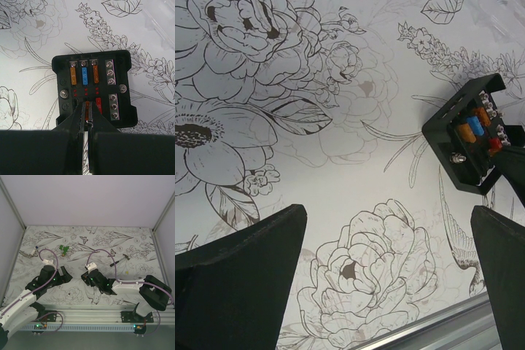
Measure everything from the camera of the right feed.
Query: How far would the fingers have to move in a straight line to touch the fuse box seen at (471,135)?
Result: 14.2 centimetres
